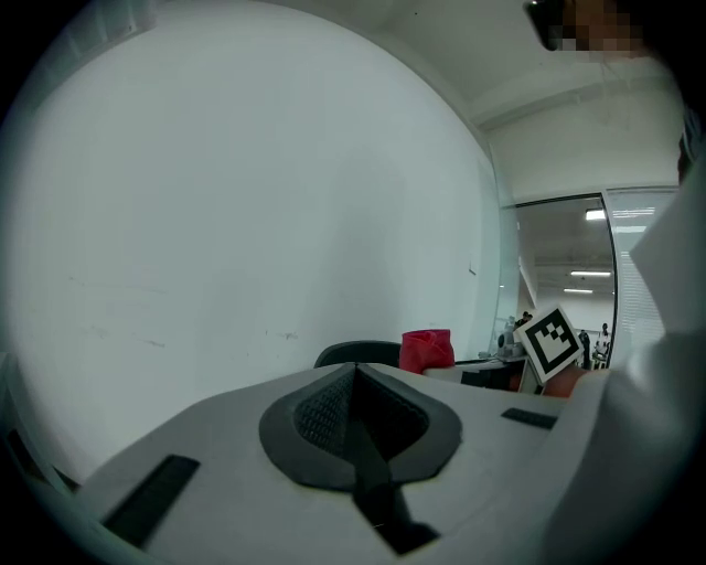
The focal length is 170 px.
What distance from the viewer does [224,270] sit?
0.266 meters

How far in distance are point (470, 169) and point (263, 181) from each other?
1136 mm

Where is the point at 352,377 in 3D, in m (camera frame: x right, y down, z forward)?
(-0.001, 0.062, 0.098)

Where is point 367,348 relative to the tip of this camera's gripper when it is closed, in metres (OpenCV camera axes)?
(0.018, 0.071, 0.189)

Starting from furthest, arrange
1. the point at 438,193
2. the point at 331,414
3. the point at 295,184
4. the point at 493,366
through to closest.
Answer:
the point at 438,193 → the point at 295,184 → the point at 493,366 → the point at 331,414

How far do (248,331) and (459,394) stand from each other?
34.2 cm

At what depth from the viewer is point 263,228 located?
0.301m

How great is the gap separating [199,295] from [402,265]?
49.7 cm

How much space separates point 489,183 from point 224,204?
1.570 metres

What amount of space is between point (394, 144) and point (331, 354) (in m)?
0.658

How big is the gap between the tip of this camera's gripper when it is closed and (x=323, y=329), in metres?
0.269

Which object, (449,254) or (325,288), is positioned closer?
(325,288)

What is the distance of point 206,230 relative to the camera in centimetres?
24.5

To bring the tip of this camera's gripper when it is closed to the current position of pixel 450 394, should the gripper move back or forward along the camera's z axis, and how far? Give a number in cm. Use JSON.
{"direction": "back", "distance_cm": 4.7}

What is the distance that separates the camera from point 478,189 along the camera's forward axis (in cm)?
81.9

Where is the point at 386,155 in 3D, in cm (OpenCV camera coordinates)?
(10.4, -40.6, 45.4)

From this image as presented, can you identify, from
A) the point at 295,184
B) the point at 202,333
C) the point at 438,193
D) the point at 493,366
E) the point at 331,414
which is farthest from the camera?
the point at 438,193

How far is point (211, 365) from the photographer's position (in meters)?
0.242

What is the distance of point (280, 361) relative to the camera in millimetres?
313

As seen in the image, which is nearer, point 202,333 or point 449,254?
point 202,333

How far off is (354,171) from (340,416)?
492 mm

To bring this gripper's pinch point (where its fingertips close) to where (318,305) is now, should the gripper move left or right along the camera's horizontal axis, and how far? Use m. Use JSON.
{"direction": "left", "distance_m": 0.087}

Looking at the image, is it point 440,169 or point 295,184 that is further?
point 440,169

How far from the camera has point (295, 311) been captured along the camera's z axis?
33.3 cm

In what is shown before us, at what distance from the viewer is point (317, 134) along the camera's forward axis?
13.44 inches

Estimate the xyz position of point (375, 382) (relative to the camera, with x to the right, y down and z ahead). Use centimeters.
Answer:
(1.2, 5.7, 8.5)

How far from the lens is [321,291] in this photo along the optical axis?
0.363m
